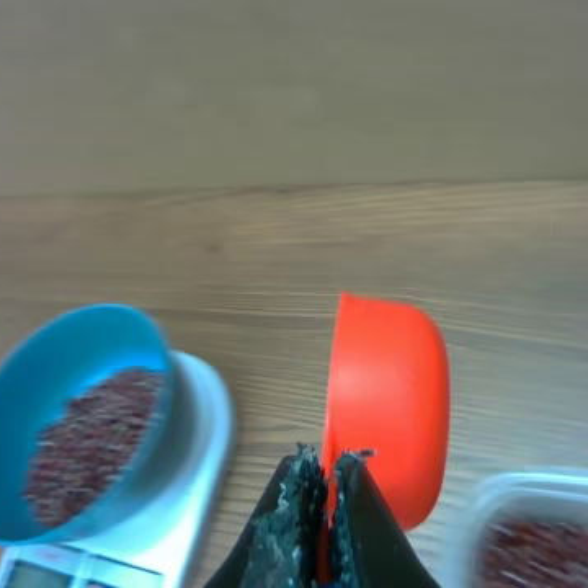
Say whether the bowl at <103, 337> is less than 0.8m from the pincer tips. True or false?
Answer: true
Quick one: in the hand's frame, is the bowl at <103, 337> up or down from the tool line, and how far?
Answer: down 0.135m
